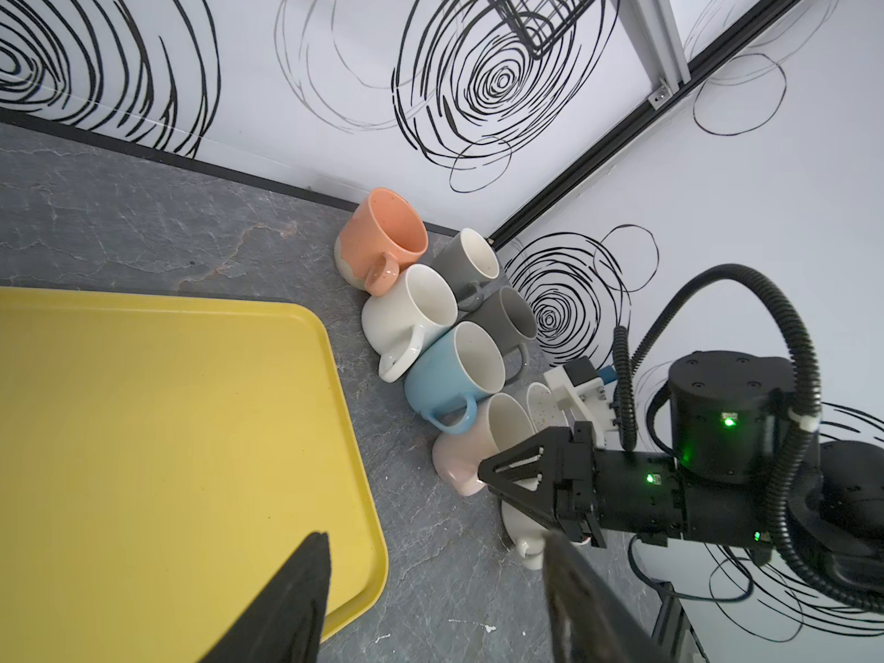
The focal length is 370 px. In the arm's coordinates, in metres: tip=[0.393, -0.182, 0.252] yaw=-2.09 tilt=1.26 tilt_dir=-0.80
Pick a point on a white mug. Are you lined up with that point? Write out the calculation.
White mug: at (502, 427)
Spot straight below the gripper: (182, 624)
Offset right in the image ≈ 0.247 m
Offset up in the image ≈ 0.175 m
Image right, in the arm's axes = (cos(yaw), sin(yaw)) = (cos(-2.09), sin(-2.09)) = (-0.496, -0.868)
Image up, in the arm's axes = (-sin(yaw), cos(yaw)) = (0.868, -0.496)
Move = offset right × image right + offset up × image up = 0.247 × (-0.496, -0.868) + 0.175 × (0.868, -0.496) = (0.029, -0.301) m
Target = tip + move = (0.393, -0.182) + (0.029, -0.301) = (0.422, -0.483) m
Distance to move = √(0.029² + (-0.301)²) = 0.302 m
Lined up (within 0.02 m)? 0.302 ≥ 0.02, so no
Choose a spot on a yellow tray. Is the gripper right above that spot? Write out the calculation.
Yellow tray: at (134, 452)
Spot straight below the gripper: (182, 624)
Offset right in the image ≈ -0.064 m
Offset up in the image ≈ 0.087 m
Image right, in the arm's axes = (cos(yaw), sin(yaw)) = (cos(-2.09), sin(-2.09)) = (-0.496, -0.868)
Image up, in the arm's axes = (-sin(yaw), cos(yaw)) = (0.868, -0.496)
Move = offset right × image right + offset up × image up = -0.064 × (-0.496, -0.868) + 0.087 × (0.868, -0.496) = (0.107, 0.012) m
Target = tip + move = (0.393, -0.182) + (0.107, 0.012) = (0.500, -0.170) m
Distance to move = √(0.107² + 0.012²) = 0.108 m
Lined up (within 0.02 m)? 0.108 ≥ 0.02, so no
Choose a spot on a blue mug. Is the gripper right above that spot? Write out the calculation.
Blue mug: at (457, 373)
Spot straight below the gripper: (182, 624)
Offset right in the image ≈ 0.159 m
Offset up in the image ≈ 0.195 m
Image right, in the arm's axes = (cos(yaw), sin(yaw)) = (cos(-2.09), sin(-2.09)) = (-0.496, -0.868)
Image up, in the arm's axes = (-sin(yaw), cos(yaw)) = (0.868, -0.496)
Move = offset right × image right + offset up × image up = 0.159 × (-0.496, -0.868) + 0.195 × (0.868, -0.496) = (0.090, -0.235) m
Target = tip + move = (0.393, -0.182) + (0.090, -0.235) = (0.483, -0.417) m
Distance to move = √(0.090² + (-0.235)²) = 0.252 m
Lined up (within 0.02 m)? 0.252 ≥ 0.02, so no
